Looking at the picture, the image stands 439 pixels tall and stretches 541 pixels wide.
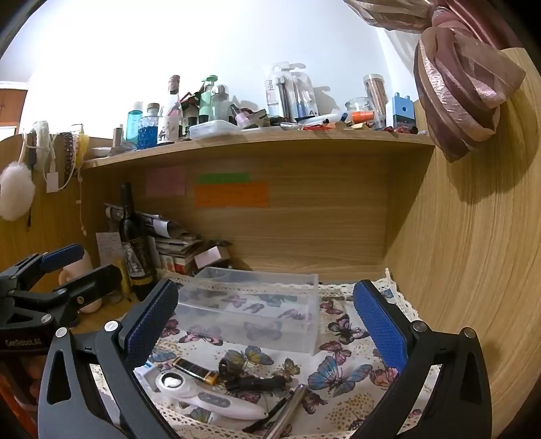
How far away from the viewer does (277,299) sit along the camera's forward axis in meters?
0.46

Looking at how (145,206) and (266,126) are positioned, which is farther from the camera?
(145,206)

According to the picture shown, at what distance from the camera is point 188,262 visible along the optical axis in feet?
1.64

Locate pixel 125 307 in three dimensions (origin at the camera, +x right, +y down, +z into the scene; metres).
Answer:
(-0.342, 0.205, 0.398)

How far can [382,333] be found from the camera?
71 mm

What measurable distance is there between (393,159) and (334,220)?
22.1cm

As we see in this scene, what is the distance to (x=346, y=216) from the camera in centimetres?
50.6

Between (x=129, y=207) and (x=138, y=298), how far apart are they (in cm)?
22.8

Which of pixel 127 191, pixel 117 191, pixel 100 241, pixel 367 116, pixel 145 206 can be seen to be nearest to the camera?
pixel 367 116

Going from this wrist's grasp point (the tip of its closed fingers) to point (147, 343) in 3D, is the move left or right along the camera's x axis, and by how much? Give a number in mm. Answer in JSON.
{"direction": "left", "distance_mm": 51}

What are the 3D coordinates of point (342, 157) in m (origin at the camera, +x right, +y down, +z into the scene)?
(0.189, -0.165, 0.474)

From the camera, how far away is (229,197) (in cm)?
54.4

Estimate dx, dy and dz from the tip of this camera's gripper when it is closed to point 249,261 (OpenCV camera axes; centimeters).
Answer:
(-4.4, 6.8, 44.5)

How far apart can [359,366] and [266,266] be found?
371 mm

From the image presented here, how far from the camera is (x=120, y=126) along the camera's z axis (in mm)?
398

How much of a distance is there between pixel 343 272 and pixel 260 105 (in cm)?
50.6

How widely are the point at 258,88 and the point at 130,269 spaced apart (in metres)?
0.57

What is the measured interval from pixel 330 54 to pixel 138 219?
67.3 centimetres

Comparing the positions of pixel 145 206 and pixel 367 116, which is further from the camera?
pixel 145 206

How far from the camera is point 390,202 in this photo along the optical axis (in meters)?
0.46

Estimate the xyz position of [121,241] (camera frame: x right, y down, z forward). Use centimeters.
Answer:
(-33.3, 4.2, 40.3)

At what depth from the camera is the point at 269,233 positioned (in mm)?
548

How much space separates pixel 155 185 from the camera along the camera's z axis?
568mm

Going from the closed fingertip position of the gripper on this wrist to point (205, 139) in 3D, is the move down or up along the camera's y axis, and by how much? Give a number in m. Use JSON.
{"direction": "up", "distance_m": 0.170}

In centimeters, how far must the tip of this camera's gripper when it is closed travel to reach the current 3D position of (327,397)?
22.2

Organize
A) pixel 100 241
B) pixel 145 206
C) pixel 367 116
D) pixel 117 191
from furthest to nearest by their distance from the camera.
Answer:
pixel 145 206
pixel 117 191
pixel 100 241
pixel 367 116

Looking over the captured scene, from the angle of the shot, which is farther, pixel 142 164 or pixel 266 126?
pixel 142 164
